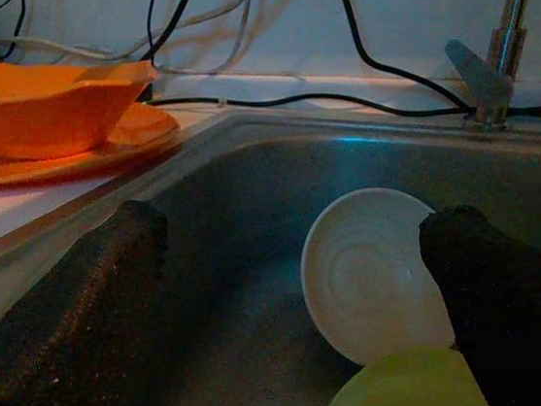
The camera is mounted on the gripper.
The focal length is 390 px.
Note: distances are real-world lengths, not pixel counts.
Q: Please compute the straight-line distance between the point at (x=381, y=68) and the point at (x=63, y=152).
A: 0.286 m
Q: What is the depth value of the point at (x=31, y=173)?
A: 0.253 m
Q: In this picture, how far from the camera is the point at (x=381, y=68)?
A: 0.367 m
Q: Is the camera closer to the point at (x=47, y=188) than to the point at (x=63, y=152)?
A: Yes
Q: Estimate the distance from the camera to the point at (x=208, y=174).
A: 0.317 m
